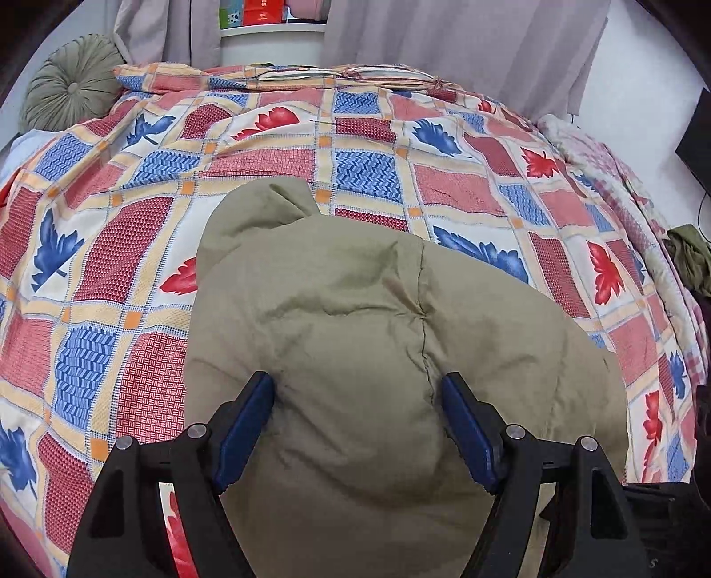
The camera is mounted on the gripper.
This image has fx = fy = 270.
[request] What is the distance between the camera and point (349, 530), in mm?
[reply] Approximately 80 millimetres
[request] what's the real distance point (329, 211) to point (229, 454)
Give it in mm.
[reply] Approximately 289 millimetres
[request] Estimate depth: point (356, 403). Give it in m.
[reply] Approximately 0.099 metres
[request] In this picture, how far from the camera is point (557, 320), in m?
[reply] Approximately 0.110 metres
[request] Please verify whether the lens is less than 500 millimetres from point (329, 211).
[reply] Yes
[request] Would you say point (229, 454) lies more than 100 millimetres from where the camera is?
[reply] No
